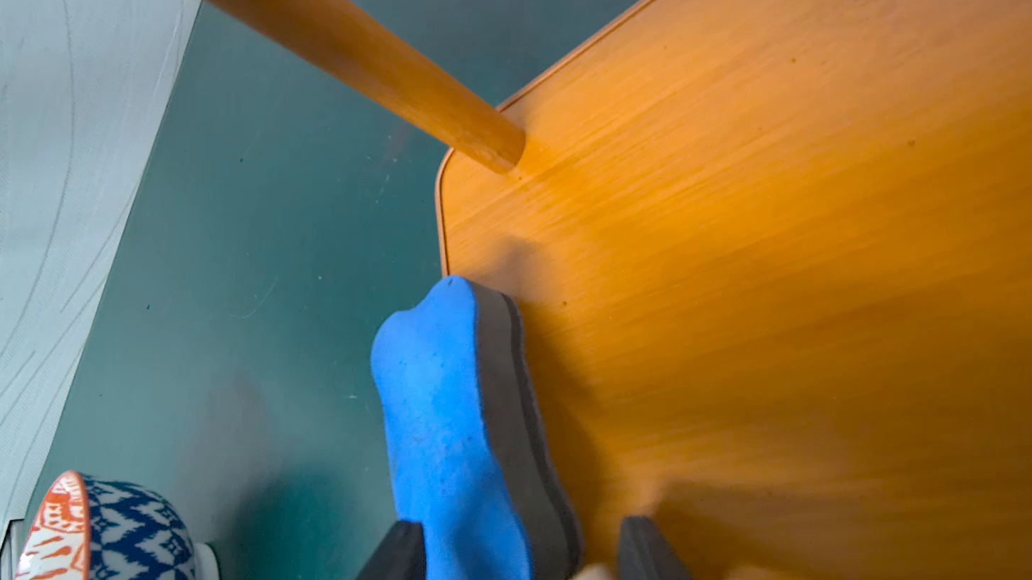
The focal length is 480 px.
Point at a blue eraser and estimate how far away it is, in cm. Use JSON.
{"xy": [473, 476], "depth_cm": 10.6}
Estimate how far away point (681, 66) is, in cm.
12.3
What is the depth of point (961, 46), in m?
0.088
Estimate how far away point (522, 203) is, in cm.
14.6
